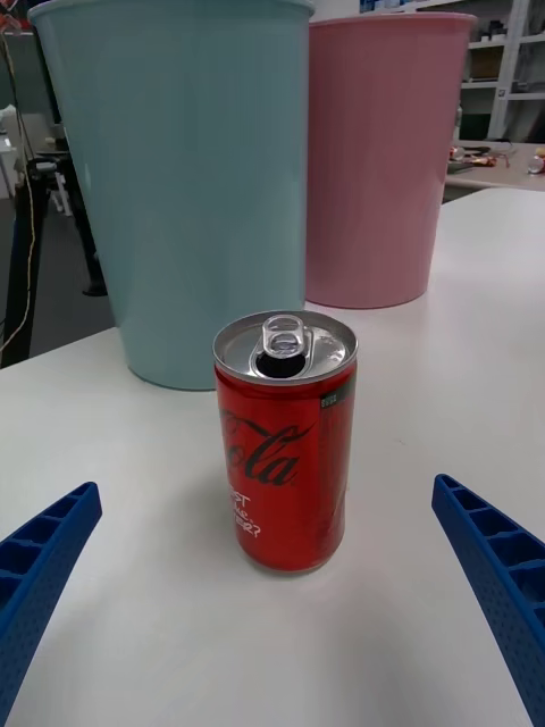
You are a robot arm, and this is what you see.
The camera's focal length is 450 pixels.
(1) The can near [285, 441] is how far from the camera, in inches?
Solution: roughly 6 in
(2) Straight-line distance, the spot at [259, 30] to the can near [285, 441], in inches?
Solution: roughly 8 in
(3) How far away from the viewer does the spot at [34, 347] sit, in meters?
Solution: roughly 0.75 m
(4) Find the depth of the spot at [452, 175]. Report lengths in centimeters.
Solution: roughly 152 cm
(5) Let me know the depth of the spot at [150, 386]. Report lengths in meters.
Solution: roughly 0.33 m
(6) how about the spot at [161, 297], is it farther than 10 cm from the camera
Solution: yep
